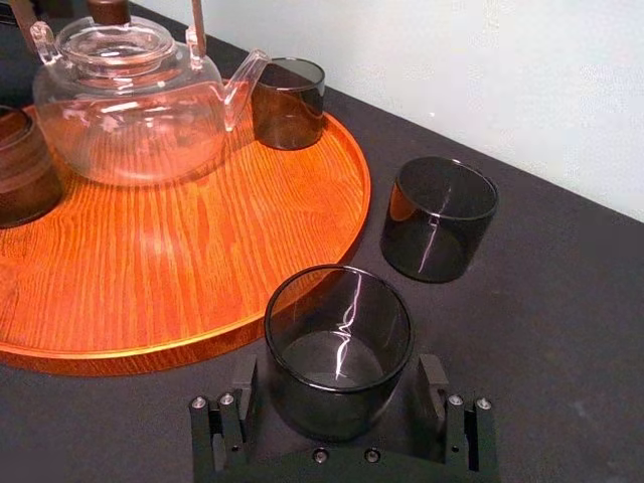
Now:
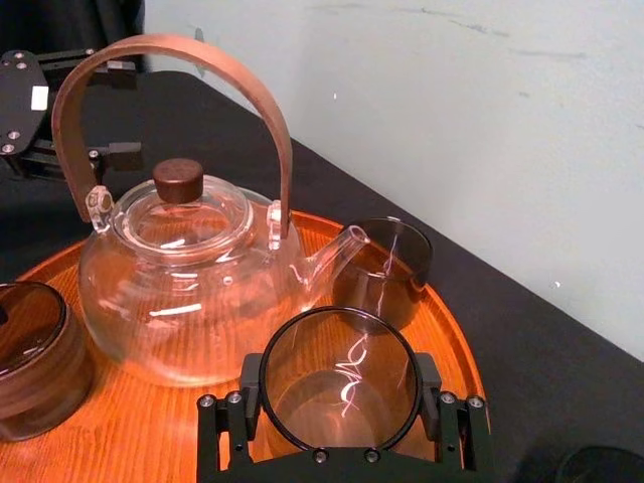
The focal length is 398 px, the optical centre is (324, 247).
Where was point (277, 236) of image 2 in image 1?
[196, 57]
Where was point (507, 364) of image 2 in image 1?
[391, 164]
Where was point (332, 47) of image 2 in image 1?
out of view
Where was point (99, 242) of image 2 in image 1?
[47, 70]
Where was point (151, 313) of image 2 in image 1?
[103, 113]
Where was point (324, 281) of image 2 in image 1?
[241, 101]
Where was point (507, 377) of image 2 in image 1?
[391, 171]
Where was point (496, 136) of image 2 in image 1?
out of view
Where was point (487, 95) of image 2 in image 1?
out of view
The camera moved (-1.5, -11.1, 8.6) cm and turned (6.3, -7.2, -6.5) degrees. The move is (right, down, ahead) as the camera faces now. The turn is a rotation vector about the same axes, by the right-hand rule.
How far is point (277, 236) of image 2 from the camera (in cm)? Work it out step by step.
In image 1: (196, 57)
Lens distortion: small
Without the rotation = (196, 57) rotated by (-6.3, 7.2, 6.5) degrees = (272, 103)
Shift in y = 103 − 236 = -133 px
Pixels from centre = 103 − 247 = -144 px
Depth = (focal length × move down − pixels from centre × move ahead) / shift = (398 × (-11.1) − (-144) × 8.6) / (-133) = (-4417.8 − (-1238.4)) / (-133) = -3179.4 / (-133) = 23.9 cm
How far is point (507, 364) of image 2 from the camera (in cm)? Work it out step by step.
In image 1: (391, 164)
Lens distortion: small
Without the rotation = (391, 164) rotated by (-6.3, 7.2, 6.5) degrees = (449, 218)
Shift in y = 218 − 364 = -146 px
Pixels from centre = 218 − 247 = -29 px
Depth = (focal length × move down − pixels from centre × move ahead) / shift = (398 × (-11.1) − (-29) × 8.6) / (-146) = (-4417.8 − (-249.4)) / (-146) = -4168.4 / (-146) = 28.6 cm
